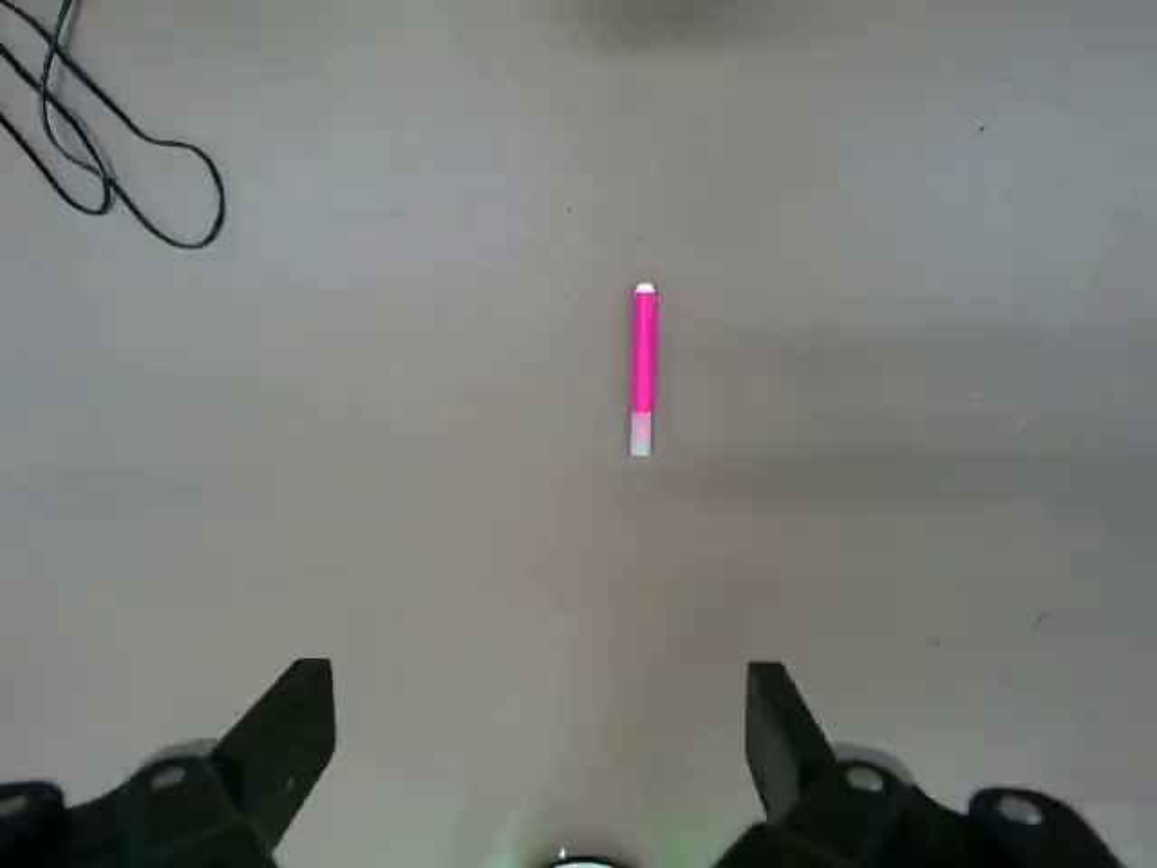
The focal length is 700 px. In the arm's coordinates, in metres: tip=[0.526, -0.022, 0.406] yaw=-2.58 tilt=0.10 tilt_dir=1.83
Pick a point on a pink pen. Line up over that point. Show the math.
Pink pen: pixel (644, 293)
Spot straight below the gripper: (594, 395)
Gap right in the image ≈ 0.038 m
Gap up in the image ≈ 0.079 m
Image right, in the arm's axes = (cos(yaw), sin(yaw)) = (cos(-2.58), sin(-2.58)) = (-0.846, -0.533)
Image up, in the arm's axes = (-sin(yaw), cos(yaw)) = (0.533, -0.846)
Move = gap right * image right + gap up * image up = 0.038 * (-0.846, -0.533) + 0.079 * (0.533, -0.846) = (0.010, -0.087) m
Goal = tip + move = (0.526, -0.022) + (0.010, -0.087) = (0.536, -0.109) m
Distance to move = sqrt(0.010^2 + (-0.087)^2) = 0.088 m
Already lined up (within 0.02 m)? 0.088 >= 0.02, so no
